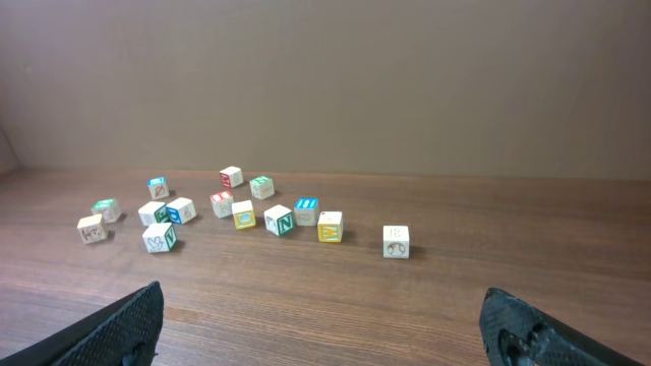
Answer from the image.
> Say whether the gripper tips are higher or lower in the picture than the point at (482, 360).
higher
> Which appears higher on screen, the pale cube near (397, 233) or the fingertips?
the pale cube near (397, 233)
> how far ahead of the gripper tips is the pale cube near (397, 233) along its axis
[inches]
10.5 in
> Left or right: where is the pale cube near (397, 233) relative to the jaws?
right
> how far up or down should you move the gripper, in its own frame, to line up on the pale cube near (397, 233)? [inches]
down by 5.9 in
